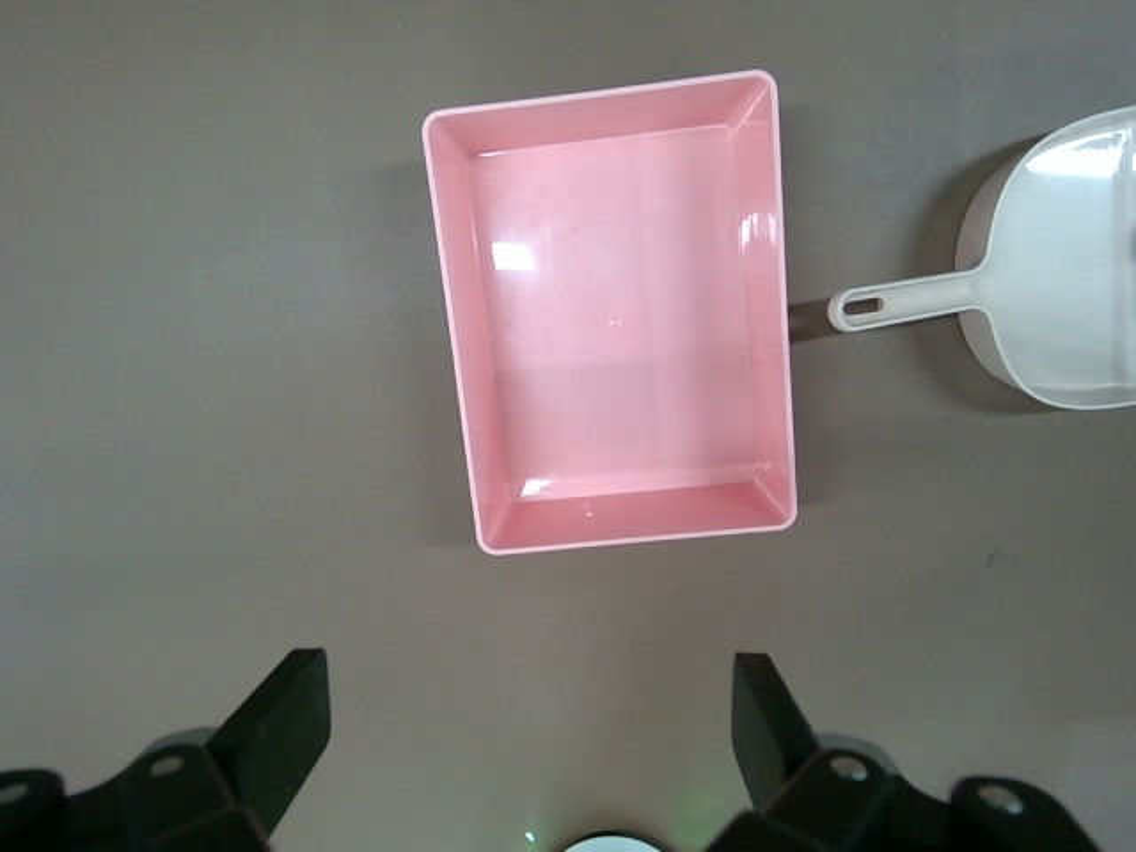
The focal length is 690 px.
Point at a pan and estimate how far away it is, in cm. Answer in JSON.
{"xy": [609, 229], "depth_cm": 57.1}
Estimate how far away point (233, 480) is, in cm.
62.1
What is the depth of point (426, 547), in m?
0.629
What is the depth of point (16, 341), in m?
0.602
